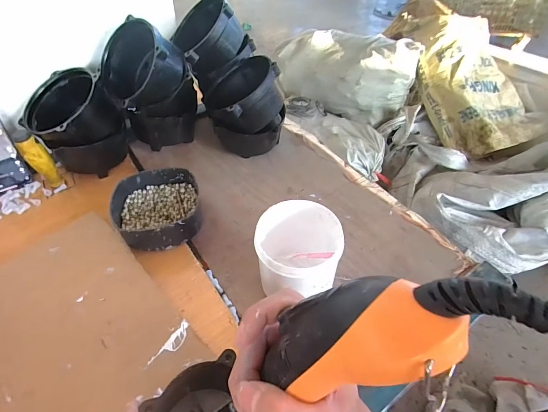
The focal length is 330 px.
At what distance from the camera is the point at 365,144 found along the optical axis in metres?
1.337

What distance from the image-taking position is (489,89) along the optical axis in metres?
1.448

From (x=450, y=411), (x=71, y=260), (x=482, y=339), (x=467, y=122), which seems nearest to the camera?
(x=71, y=260)

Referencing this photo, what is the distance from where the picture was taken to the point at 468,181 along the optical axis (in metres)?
1.208

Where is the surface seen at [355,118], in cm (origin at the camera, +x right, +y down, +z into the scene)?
(37.5, -40.4, 150.5)

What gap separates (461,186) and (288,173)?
3.022ft

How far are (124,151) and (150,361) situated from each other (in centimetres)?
37.8

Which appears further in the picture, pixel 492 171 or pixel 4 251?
pixel 492 171

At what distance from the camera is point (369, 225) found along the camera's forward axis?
489mm

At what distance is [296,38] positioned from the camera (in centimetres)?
172.1

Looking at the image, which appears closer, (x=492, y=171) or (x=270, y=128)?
(x=270, y=128)

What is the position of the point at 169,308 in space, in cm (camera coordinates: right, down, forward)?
(-12.5, 12.3, 39.1)

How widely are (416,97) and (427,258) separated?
146.8cm

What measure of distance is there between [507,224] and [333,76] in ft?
3.167

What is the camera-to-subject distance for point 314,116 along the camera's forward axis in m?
1.495

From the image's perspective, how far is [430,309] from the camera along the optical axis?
4.90 inches

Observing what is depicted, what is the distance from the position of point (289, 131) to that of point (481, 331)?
1128 mm

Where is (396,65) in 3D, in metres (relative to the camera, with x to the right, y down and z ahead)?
(0.531, -0.605, 1.414)

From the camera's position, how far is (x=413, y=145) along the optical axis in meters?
1.487

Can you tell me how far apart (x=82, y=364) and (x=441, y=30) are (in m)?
1.756

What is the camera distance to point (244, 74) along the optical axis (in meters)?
0.589

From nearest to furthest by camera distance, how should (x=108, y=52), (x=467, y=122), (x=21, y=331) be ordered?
(x=21, y=331) < (x=108, y=52) < (x=467, y=122)

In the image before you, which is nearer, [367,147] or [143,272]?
[143,272]
